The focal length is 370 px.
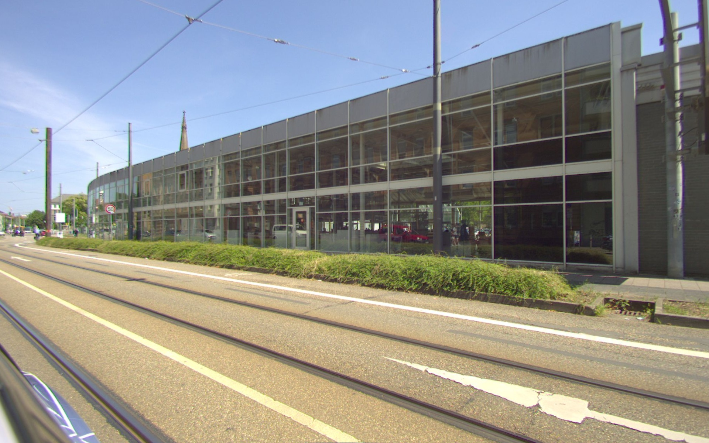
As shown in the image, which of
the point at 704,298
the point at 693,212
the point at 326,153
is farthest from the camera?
the point at 326,153

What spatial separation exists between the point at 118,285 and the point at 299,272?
4.89m

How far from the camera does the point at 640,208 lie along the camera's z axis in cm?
1013

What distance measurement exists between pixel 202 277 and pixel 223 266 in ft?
8.23

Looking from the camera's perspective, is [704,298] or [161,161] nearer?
[704,298]

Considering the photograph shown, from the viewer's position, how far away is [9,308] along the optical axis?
711cm

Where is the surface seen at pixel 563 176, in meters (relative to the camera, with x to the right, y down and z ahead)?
(6.62, -1.31, 11.39)

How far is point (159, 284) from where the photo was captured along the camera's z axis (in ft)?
33.1

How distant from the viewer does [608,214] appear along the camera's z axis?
10.6 m

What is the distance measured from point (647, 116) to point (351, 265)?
9.07 metres

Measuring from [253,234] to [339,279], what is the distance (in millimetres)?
16911

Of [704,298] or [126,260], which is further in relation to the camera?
[126,260]

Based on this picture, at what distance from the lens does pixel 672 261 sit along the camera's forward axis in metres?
9.68

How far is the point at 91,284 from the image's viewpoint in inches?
399

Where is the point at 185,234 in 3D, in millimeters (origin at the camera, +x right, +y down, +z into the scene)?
(-12223, 1042, 27586)

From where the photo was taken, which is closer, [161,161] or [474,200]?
[161,161]

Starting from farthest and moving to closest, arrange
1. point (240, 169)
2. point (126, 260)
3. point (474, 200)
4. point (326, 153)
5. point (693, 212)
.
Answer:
point (474, 200) > point (240, 169) > point (326, 153) > point (126, 260) > point (693, 212)

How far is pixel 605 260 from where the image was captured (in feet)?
35.1

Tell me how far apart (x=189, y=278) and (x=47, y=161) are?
42445mm

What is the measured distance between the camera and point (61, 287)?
9.60 m

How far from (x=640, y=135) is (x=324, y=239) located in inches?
524

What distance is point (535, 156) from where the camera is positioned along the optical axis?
24.1 m

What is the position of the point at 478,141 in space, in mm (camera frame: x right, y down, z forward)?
(7188, -4257, 20548)
